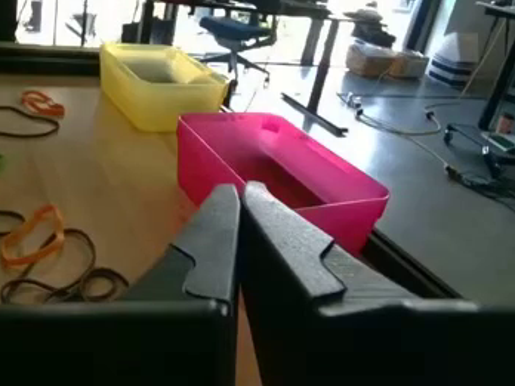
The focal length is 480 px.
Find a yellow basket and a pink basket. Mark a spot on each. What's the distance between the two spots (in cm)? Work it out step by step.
Yellow basket: pixel (153, 89), depth ≈ 56.6 cm
Pink basket: pixel (239, 148), depth ≈ 52.7 cm
Offset across the image ≈ 11.8 cm
Depth offset = 56.6 - 52.7 = 3.9 cm
Straight-line distance = sqrt(offset across the image^2 + depth offset^2) = sqrt(11.8^2 + 3.9^2) = 12.4 cm
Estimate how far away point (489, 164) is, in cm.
298.8
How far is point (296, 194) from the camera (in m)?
0.492
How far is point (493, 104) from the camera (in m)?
3.390
